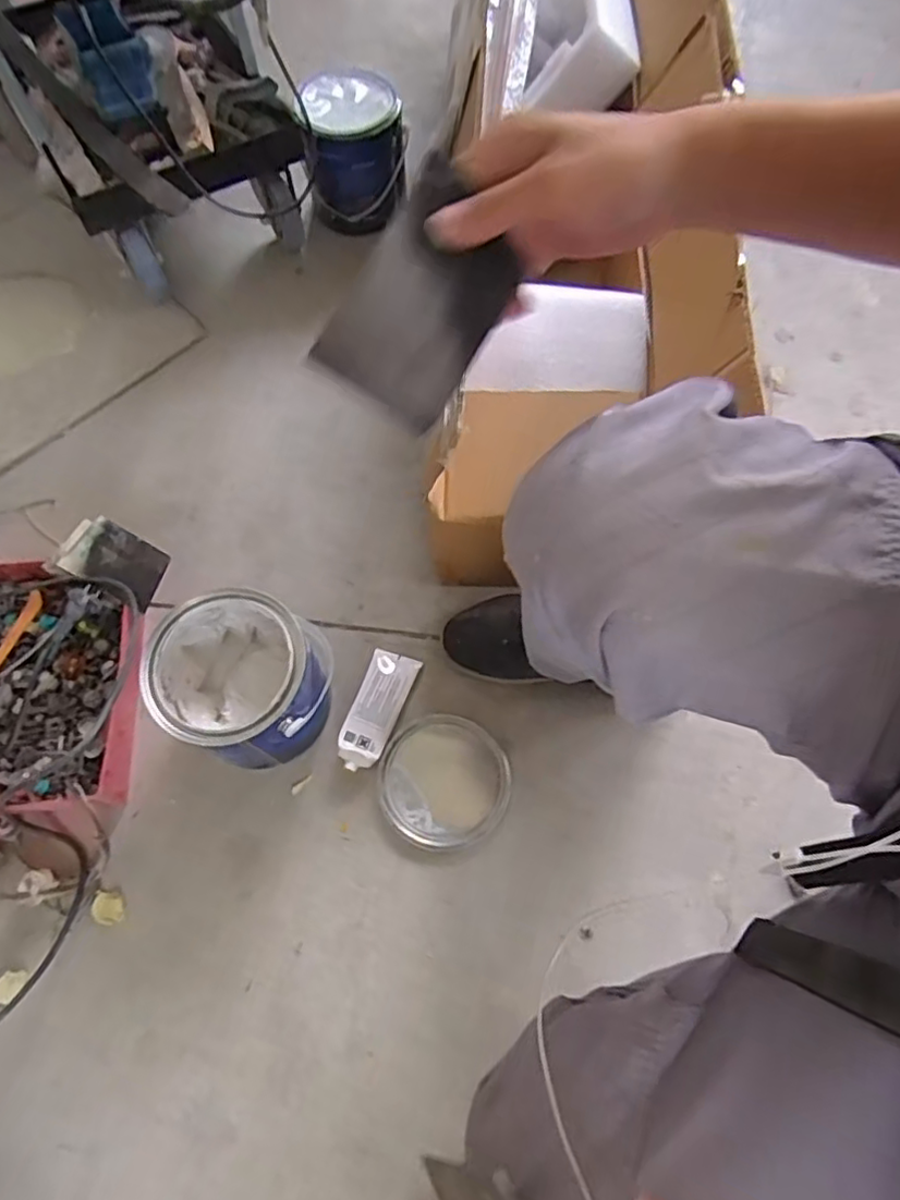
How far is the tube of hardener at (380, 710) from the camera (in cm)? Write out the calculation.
Edge pixels: (400, 655), (350, 771)
Actual size: about 14.0 cm
Size in the image = sqrt((400 - 350)^2 + (771 - 655)^2) = 126 px
Focal length: about 680 px
Distance from the camera = focal length * actual size / size in the image = 680 * 14.0 / 126 = 75.6 cm
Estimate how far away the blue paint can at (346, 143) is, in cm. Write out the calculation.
Edge pixels: (346, 70), (368, 234)
Actual size: about 25.1 cm
Size in the image = sqrt((368 - 346)^2 + (234 - 70)^2) = 165 px
Distance from the camera = focal length * actual size / size in the image = 680 * 25.1 / 165 = 103.4 cm
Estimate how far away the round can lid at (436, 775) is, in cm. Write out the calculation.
Edge pixels: (444, 714), (444, 853)
Actual size: about 14.9 cm
Size in the image = 853 - 714 = 139 px
Distance from the camera = focal length * actual size / size in the image = 680 * 14.9 / 139 = 72.9 cm
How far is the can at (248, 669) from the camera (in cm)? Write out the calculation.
Edge pixels: (140, 679), (332, 679)
Actual size: about 19.6 cm
Size in the image = 332 - 140 = 192 px
Distance from the camera = focal length * actual size / size in the image = 680 * 19.6 / 192 = 69.4 cm
